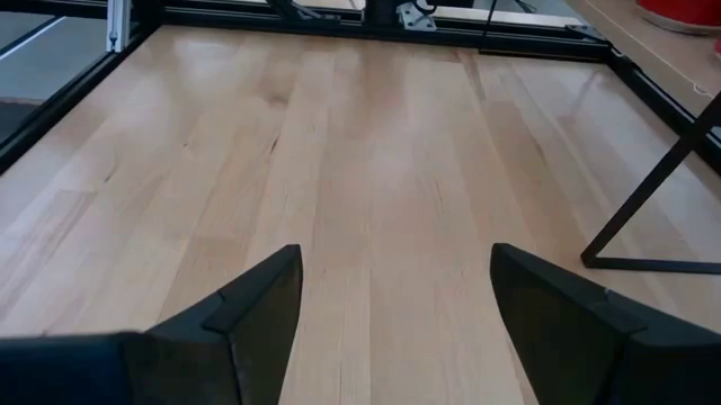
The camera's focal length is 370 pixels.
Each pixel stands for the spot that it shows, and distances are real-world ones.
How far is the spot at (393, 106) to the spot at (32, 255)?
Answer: Around 0.36 meters, point to point.
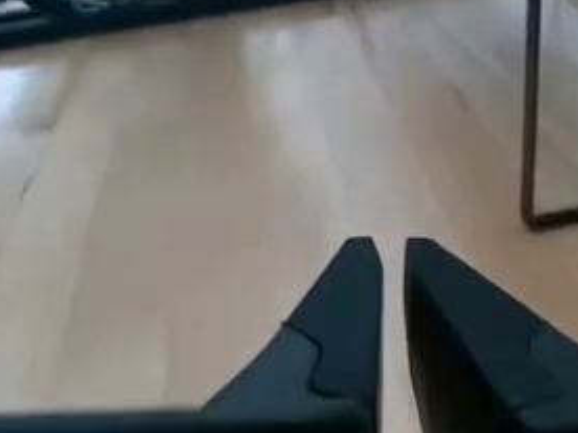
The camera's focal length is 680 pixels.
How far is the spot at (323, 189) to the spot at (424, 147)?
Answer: Around 0.07 meters, point to point.
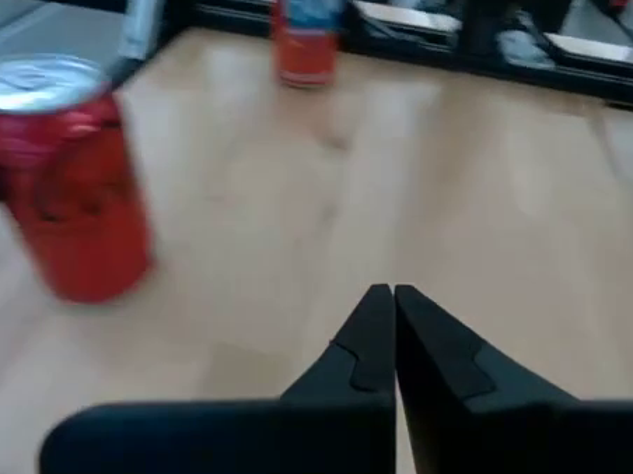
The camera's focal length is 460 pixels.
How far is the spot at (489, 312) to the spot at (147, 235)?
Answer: Around 0.21 meters, point to point.
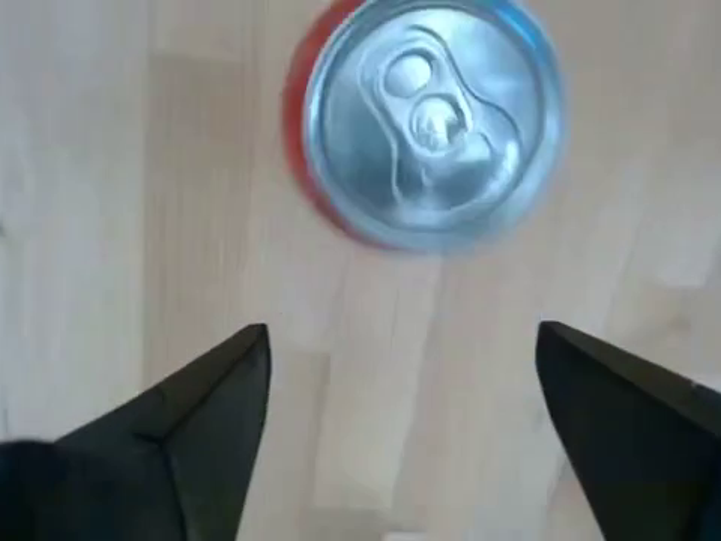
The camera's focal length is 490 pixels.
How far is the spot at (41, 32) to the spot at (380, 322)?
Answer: Around 0.19 meters, point to point.
